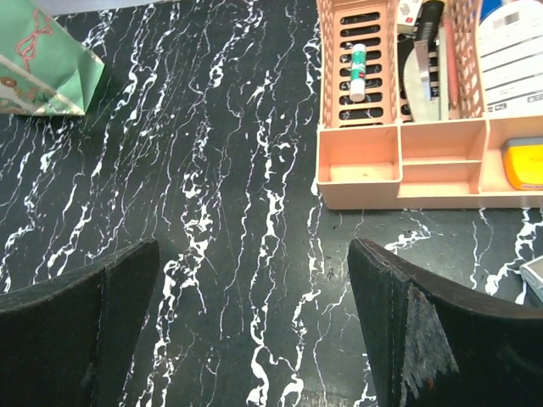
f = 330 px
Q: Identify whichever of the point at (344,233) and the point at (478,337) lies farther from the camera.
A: The point at (344,233)
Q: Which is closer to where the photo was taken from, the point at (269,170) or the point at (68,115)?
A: The point at (269,170)
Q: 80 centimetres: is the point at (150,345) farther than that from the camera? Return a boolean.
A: False
